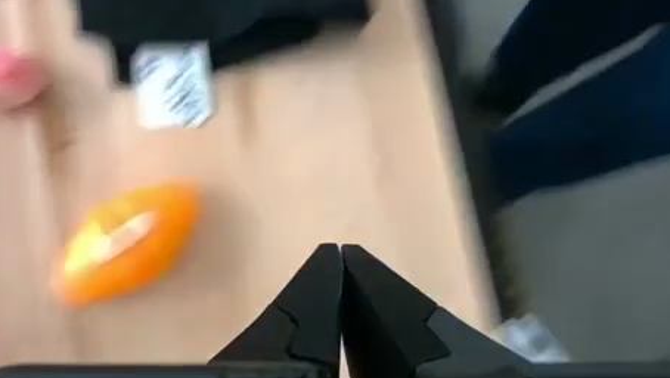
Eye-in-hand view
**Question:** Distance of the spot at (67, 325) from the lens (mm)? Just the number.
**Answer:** 226

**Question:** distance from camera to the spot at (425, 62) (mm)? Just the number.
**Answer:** 305

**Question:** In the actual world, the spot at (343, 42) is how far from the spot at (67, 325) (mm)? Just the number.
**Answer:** 216

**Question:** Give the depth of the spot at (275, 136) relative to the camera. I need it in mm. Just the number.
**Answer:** 271

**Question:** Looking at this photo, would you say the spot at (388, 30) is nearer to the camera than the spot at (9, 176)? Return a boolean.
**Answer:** false

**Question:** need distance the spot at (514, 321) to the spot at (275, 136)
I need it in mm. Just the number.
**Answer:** 184

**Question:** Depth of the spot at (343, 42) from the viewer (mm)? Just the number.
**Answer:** 289

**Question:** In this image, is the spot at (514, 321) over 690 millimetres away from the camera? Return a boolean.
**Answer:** false

